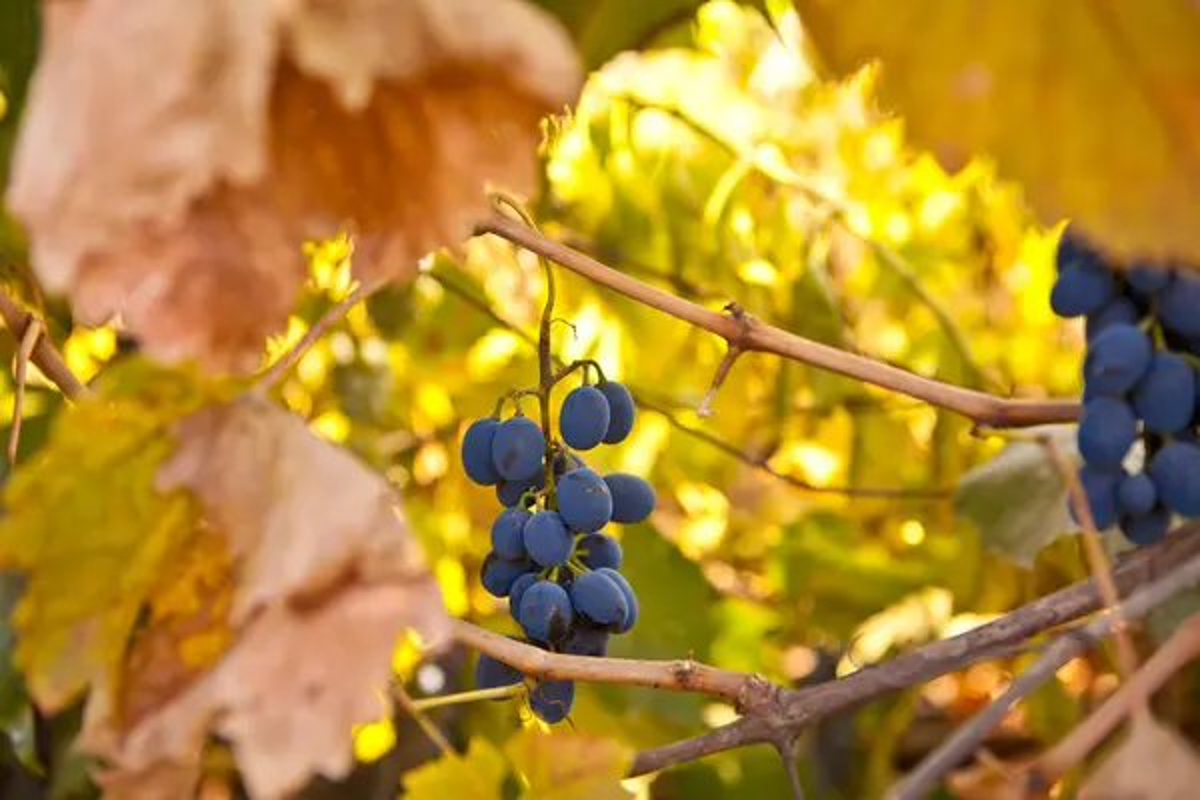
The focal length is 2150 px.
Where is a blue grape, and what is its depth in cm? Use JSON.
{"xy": [1167, 395], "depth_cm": 64.1}
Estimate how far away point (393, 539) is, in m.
0.493
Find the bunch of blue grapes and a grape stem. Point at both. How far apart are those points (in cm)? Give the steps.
Bunch of blue grapes: at (559, 531), depth ≈ 66.4 cm
Grape stem: at (541, 349), depth ≈ 68.5 cm
Gap in the image plane ≈ 5.7 cm
Depth gap = 68.5 − 66.4 = 2.1 cm
Total distance = √(gap in the image plane² + depth gap²) = √(5.7² + 2.1²) = 6.1 cm
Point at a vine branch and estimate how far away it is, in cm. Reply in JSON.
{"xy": [789, 341], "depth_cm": 65.0}
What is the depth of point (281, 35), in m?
0.475
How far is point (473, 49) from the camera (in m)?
0.479
